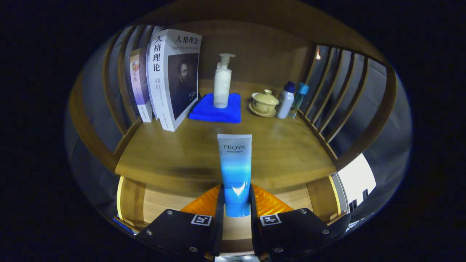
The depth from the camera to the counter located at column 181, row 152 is 9 inches.
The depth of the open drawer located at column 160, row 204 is 8 inches.
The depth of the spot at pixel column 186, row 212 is 3 inches.
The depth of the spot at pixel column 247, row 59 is 12 inches.
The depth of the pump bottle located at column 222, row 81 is 11 inches.
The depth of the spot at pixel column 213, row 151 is 9 inches.
